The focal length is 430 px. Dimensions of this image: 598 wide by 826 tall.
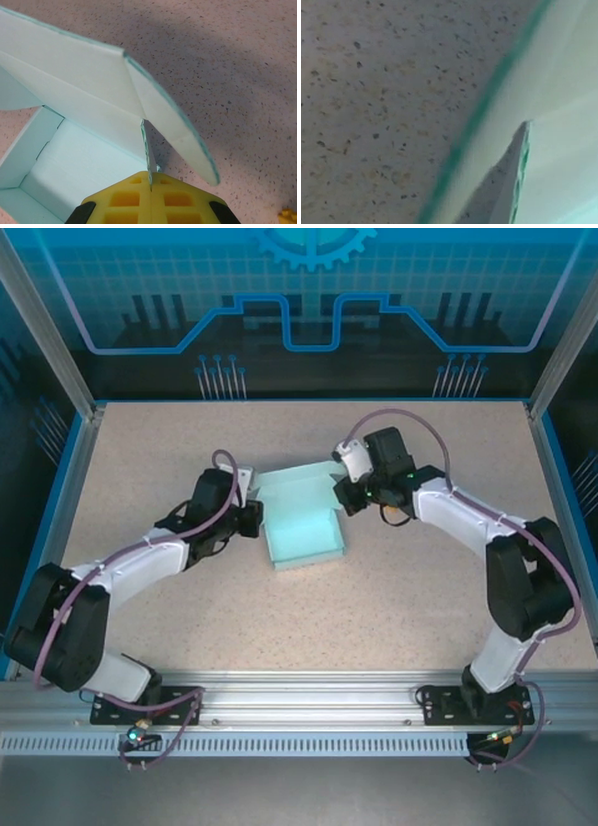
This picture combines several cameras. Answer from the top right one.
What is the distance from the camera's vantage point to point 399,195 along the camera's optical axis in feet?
0.670

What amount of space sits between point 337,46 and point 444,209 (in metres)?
0.102

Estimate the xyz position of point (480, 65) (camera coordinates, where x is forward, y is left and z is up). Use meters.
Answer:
(0.241, -0.018, 0.026)

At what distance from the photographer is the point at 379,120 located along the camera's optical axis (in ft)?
0.718

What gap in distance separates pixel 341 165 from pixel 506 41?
0.382 ft

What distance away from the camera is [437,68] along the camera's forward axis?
236 millimetres

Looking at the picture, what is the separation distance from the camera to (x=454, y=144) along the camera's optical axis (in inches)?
8.51

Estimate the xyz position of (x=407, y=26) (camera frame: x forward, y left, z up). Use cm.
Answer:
(24.4, 2.2, 4.7)

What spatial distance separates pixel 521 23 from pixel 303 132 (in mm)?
137

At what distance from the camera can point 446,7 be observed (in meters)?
0.254

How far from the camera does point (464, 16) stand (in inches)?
10.00

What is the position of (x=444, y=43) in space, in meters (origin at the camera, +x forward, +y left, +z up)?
(0.244, 0.003, 0.038)

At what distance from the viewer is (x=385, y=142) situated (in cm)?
21.4

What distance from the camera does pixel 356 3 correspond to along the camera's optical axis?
0.245 meters

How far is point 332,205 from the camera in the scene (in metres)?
0.198

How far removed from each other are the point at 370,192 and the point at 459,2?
0.404 feet
